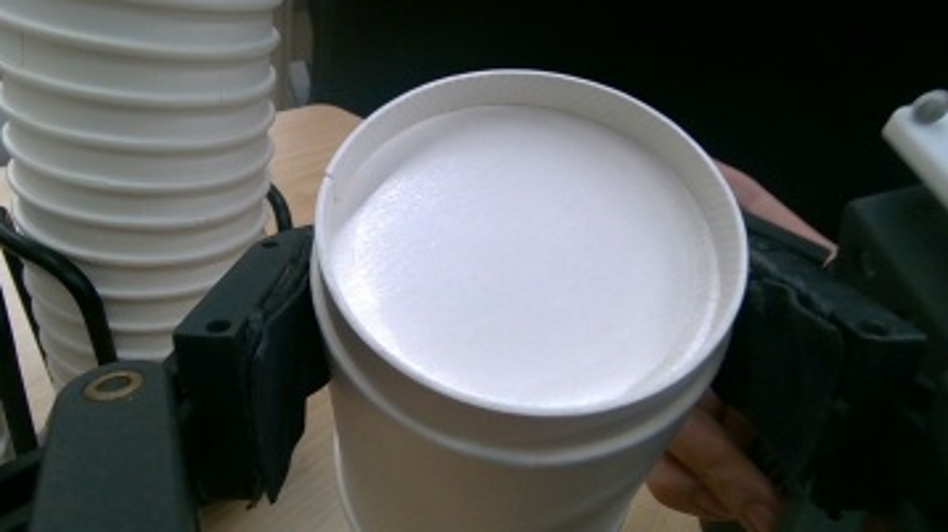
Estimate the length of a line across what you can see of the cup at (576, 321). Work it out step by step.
Physical size ~ 5.8 cm
Edge pixels: (318, 318), (728, 324)
Apparent size = sqrt((728 - 318)**2 + (324 - 318)**2) = 410 px
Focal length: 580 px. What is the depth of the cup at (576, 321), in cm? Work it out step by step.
Distance from the camera = focal length * physical size / apparent size = 580 * 5.8 / 410 = 8.2 cm
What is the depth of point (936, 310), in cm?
10.0
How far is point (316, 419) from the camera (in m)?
0.31
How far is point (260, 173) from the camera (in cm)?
21.3
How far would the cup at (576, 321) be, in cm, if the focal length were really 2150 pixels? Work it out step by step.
Distance from the camera = focal length * physical size / apparent size = 2150 * 5.8 / 410 = 30.4 cm
